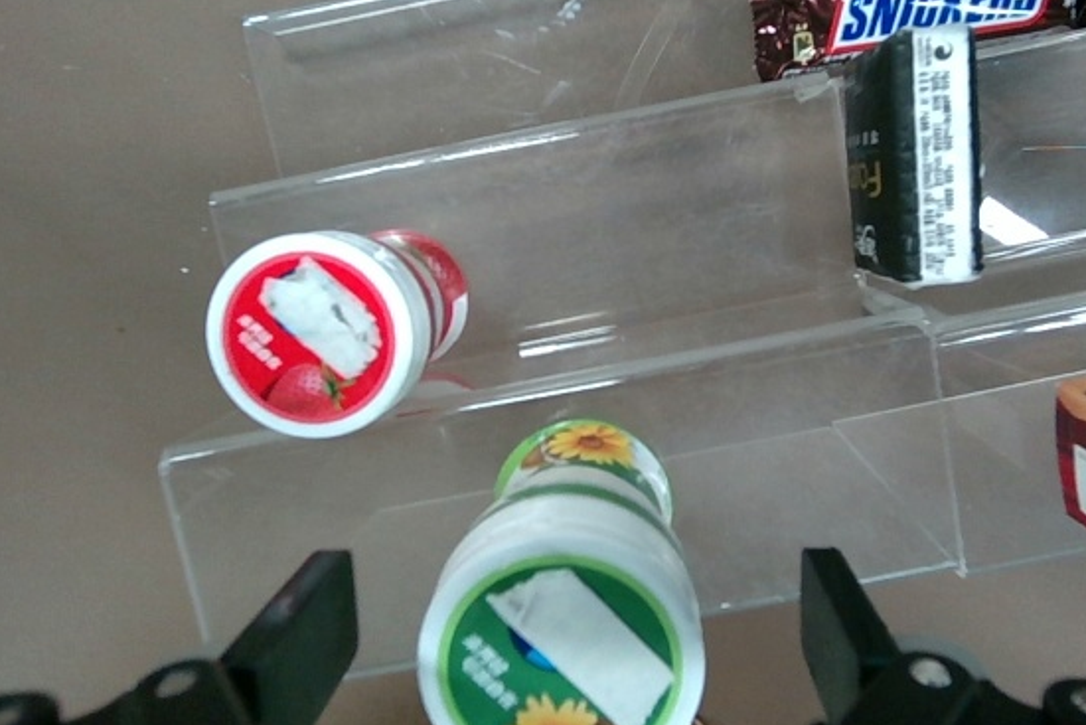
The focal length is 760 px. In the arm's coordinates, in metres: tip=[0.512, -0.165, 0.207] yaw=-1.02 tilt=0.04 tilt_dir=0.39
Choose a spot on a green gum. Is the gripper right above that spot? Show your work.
Green gum: at (559, 650)
Spot straight below the gripper: (581, 556)
Offset right in the picture ≈ -0.003 m
Offset up in the picture ≈ -0.011 m
Picture right, in the arm's axes = (cos(yaw), sin(yaw)) = (cos(-1.02), sin(-1.02)) = (0.523, -0.852)
Picture up, in the arm's axes = (-sin(yaw), cos(yaw)) = (0.852, 0.523)
Move = offset right × picture right + offset up × picture up = -0.003 × (0.523, -0.852) + (-0.011) × (0.852, 0.523) = (-0.011, -0.003) m
Target = tip + move = (0.512, -0.165) + (-0.011, -0.003) = (0.501, -0.168) m
Length of the move = √((-0.011)² + (-0.003)²) = 0.011 m
Lined up (within 0.02 m)? 0.011 < 0.02, so yes
